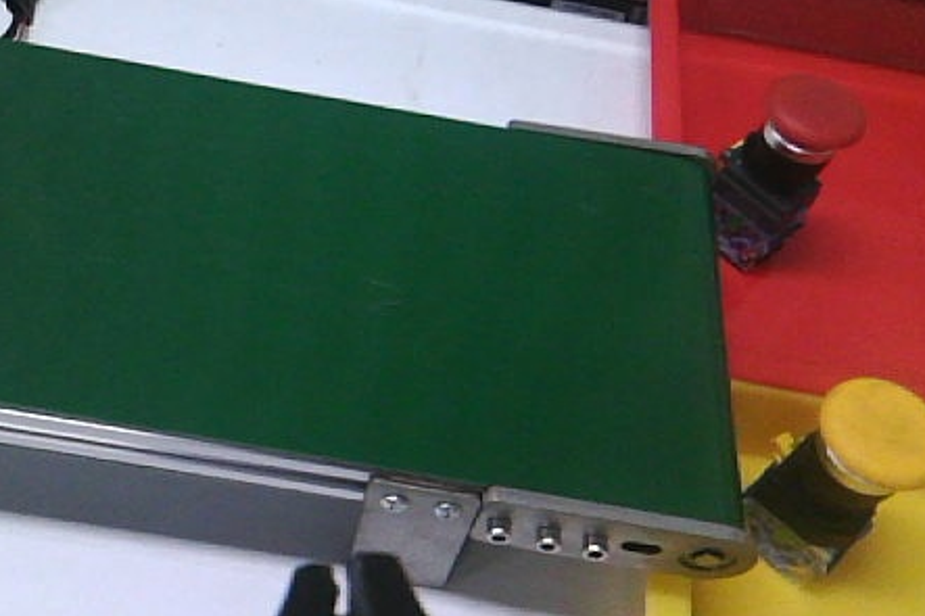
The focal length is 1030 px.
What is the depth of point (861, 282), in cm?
44.3
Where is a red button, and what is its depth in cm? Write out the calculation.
Pixel: (817, 113)
Endpoints: (769, 114), (863, 114)
Apparent size = 863 - 769 = 94 px
Actual size ~ 3.5 cm
Distance = focal length * actual size / apparent size = 1030 * 3.5 / 94 = 38.4 cm
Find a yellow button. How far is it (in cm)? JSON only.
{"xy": [882, 435], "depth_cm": 30.8}
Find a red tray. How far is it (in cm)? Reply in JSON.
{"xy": [892, 285], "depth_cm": 44.5}
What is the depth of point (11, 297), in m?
0.313
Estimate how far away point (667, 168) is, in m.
0.372
